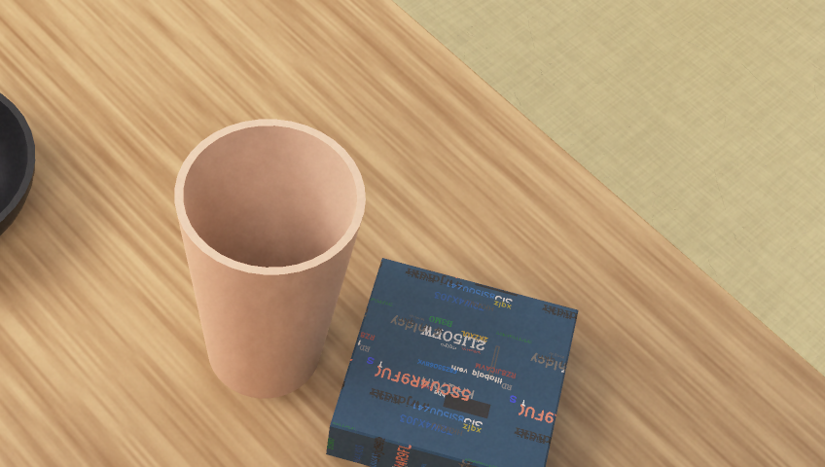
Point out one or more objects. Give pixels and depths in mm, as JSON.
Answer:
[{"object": "cup", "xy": [268, 222], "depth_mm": 558}]

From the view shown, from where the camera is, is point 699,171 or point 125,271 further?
point 699,171

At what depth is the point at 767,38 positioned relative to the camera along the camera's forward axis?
1.843 metres

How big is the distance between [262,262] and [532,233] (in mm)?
129

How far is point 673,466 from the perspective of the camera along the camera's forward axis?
580mm

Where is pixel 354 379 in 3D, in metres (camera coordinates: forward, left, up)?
(0.556, 0.023, -0.057)

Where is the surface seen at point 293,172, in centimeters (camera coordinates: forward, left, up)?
(53.4, 4.5, 2.3)

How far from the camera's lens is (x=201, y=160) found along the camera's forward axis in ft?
1.670

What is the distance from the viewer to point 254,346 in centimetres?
53.3

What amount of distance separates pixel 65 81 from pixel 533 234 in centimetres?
22.6

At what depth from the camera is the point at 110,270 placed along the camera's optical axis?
1.978ft

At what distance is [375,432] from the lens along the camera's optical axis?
0.545m

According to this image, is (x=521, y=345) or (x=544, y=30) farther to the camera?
(x=544, y=30)

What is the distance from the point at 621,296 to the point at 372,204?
0.117m

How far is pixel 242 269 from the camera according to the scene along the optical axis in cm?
48.1

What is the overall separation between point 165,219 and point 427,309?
0.127 metres

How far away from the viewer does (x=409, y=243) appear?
62.7 centimetres

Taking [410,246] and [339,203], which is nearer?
[339,203]
